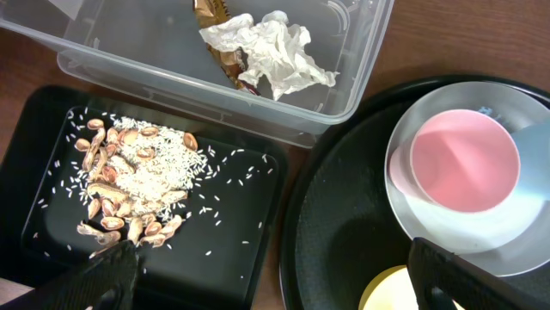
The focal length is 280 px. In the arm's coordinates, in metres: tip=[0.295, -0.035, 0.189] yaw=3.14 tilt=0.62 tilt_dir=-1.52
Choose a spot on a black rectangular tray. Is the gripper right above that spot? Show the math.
Black rectangular tray: at (192, 280)
Spot straight below the gripper: (282, 221)
Offset right in the image: about -0.092 m
Offset up in the image: about -0.060 m
Image right, in the arm's axes = (cos(yaw), sin(yaw)) = (cos(3.14), sin(3.14)) = (-1.000, 0.002)
Image up, in the arm's axes = (-sin(yaw), cos(yaw)) = (-0.002, -1.000)
Move = offset right * image right + offset up * image up = -0.092 * (-1.000, 0.002) + (-0.060) * (-0.002, -1.000) = (0.092, 0.060) m
Target = tip + move = (0.295, -0.035) + (0.092, 0.060) = (0.387, 0.025) m
Distance to move = sqrt(0.092^2 + 0.060^2) = 0.110 m
Lined up (within 0.02 m)? 0.110 >= 0.02, so no
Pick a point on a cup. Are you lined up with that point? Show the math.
Cup: at (455, 164)
Spot straight below the gripper: (282, 221)
Offset right in the image: about 0.159 m
Offset up in the image: about 0.053 m
Image right, in the arm's axes = (cos(yaw), sin(yaw)) = (cos(3.14), sin(3.14)) = (-1.000, 0.002)
Image up, in the arm's axes = (-sin(yaw), cos(yaw)) = (-0.002, -1.000)
Move = offset right * image right + offset up * image up = 0.159 * (-1.000, 0.002) + 0.053 * (-0.002, -1.000) = (-0.159, -0.053) m
Target = tip + move = (0.295, -0.035) + (-0.159, -0.053) = (0.136, -0.088) m
Distance to move = sqrt((-0.159)^2 + (-0.053)^2) = 0.168 m
Lined up (within 0.02 m)? 0.168 >= 0.02, so no
